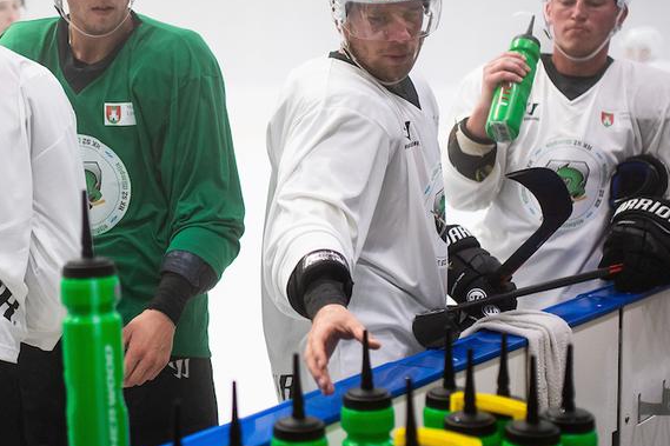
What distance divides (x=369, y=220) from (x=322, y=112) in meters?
0.20

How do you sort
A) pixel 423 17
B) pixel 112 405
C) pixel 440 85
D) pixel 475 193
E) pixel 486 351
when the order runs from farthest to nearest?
pixel 440 85 → pixel 475 193 → pixel 423 17 → pixel 486 351 → pixel 112 405

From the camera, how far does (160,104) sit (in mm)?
2062

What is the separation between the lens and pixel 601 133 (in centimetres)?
256

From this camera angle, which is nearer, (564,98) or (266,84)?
(564,98)

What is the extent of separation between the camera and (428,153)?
1.93 metres

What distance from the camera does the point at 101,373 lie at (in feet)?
3.00

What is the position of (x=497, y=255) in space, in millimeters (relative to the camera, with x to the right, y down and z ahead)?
(384, 78, 2593)

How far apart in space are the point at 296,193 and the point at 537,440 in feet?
2.37

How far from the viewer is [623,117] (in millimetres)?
2563

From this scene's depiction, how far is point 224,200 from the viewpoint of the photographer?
2038mm

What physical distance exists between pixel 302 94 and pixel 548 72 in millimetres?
1043

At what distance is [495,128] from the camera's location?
215cm

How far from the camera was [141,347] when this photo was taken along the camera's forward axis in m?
1.82

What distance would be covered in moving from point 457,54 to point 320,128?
14.1 feet

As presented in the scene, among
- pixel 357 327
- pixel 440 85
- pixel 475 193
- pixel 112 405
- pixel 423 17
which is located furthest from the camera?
pixel 440 85

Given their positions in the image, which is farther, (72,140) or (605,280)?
(605,280)

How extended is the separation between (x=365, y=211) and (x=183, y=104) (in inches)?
20.5

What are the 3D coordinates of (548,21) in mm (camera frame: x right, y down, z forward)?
(516, -490, 2669)

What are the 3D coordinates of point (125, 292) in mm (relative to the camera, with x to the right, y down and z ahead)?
(-410, 136, 2072)

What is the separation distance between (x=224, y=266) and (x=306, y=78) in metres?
0.41

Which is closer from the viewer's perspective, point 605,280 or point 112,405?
point 112,405

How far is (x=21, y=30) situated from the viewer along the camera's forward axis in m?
2.20
